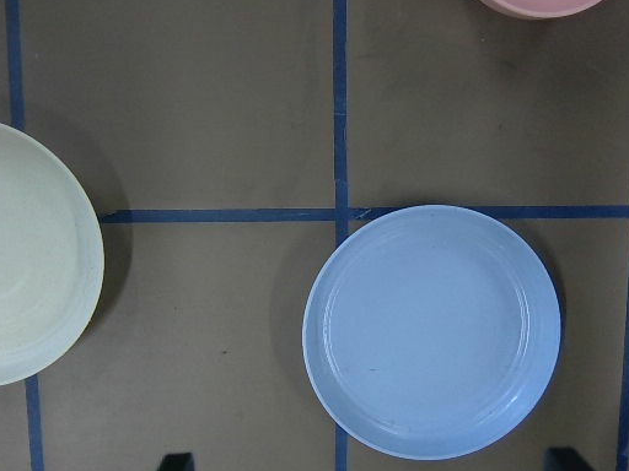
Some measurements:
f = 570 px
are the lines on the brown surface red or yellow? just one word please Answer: blue
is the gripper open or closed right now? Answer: it looks open, with the two dark tips at the bottom well apart.
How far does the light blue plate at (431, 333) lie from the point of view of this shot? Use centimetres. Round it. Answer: Around 46 cm
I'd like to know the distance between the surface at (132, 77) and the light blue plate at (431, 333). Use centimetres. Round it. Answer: Around 31 cm
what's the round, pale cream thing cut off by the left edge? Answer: it looks like a plate or shallow dish.
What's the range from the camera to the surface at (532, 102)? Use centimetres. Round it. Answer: Around 45 cm
